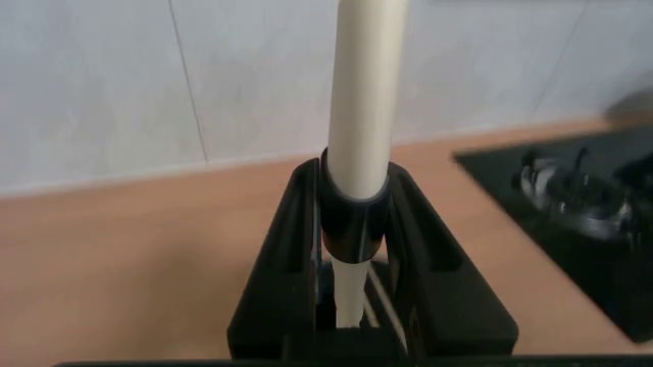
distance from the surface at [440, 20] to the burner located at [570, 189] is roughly 41.8 centimeters
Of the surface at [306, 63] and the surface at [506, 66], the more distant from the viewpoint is the surface at [506, 66].
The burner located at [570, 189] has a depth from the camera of 64.9 centimeters.
